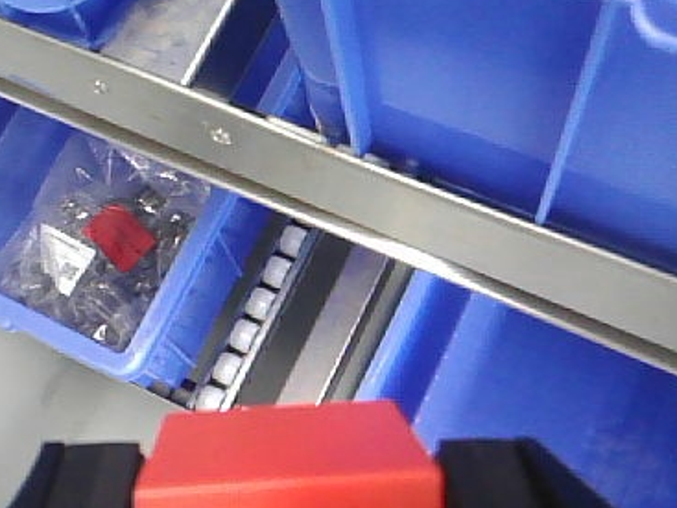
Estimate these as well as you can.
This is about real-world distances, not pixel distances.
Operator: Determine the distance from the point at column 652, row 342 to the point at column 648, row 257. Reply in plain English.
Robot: Estimated: 2.6 inches.
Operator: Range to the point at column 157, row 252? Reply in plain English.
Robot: Close to 34.3 inches.
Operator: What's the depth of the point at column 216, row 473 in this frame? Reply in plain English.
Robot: I'd estimate 4.0 inches.
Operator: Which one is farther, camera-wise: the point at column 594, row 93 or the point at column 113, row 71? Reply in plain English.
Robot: It's the point at column 113, row 71.
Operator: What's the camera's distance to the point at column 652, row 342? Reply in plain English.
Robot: It's roughly 14.3 inches from the lens.
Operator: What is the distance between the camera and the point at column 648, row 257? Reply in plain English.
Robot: It's 12.2 inches away.
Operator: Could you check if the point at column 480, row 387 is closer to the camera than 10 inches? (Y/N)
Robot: N.
